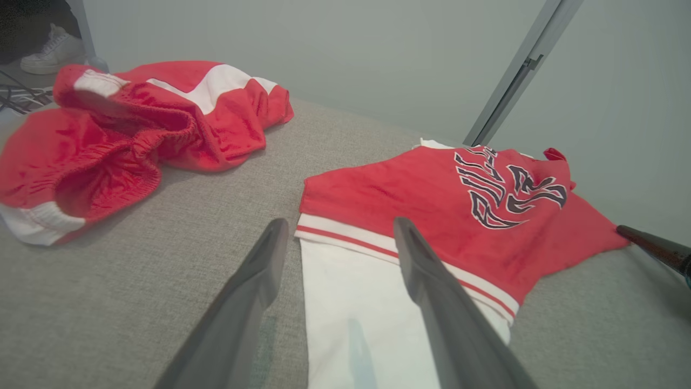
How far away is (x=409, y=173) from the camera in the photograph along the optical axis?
21.3 cm

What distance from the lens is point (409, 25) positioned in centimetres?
54.8

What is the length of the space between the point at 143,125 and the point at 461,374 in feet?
0.761

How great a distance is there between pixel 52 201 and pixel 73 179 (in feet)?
0.080

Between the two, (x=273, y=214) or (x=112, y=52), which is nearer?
(x=273, y=214)

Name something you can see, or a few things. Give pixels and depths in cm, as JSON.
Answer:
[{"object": "jersey", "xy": [432, 205], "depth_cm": 20.3}]

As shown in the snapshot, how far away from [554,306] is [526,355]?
0.058 m

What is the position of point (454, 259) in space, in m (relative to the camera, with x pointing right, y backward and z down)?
(0.076, -0.188, 0.037)

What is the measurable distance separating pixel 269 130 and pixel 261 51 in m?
0.420

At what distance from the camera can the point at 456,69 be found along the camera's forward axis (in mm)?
598

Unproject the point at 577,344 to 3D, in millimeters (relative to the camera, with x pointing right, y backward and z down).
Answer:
(165, -182, 98)

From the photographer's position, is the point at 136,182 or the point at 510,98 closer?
the point at 136,182

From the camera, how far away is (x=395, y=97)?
0.644 metres

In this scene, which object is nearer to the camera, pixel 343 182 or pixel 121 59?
pixel 343 182

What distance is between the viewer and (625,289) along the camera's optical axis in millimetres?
233

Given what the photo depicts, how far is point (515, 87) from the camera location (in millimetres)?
627

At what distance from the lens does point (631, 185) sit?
753mm

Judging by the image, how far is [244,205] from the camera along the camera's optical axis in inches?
7.77
